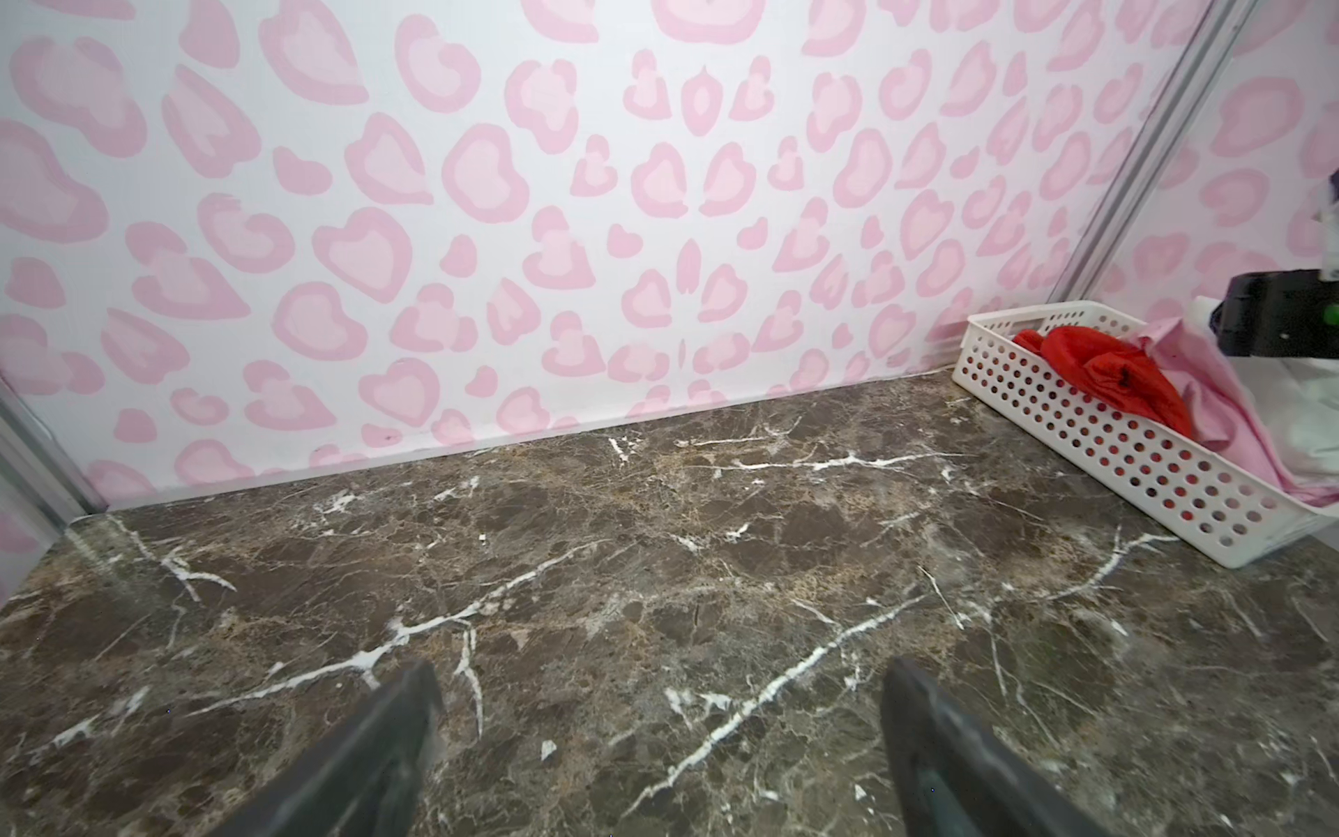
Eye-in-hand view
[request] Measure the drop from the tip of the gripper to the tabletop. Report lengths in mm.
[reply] 232
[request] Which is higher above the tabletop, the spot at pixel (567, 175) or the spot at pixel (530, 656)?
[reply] spot at pixel (567, 175)
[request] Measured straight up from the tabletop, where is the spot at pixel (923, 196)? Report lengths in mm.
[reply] 214
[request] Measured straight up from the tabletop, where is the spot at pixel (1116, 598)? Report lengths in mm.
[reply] 0
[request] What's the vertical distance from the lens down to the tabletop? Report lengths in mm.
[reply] 329
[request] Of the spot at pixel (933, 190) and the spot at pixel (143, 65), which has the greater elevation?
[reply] spot at pixel (143, 65)
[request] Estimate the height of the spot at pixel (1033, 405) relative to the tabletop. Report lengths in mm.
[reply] 40
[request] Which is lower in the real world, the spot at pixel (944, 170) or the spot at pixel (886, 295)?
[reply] spot at pixel (886, 295)
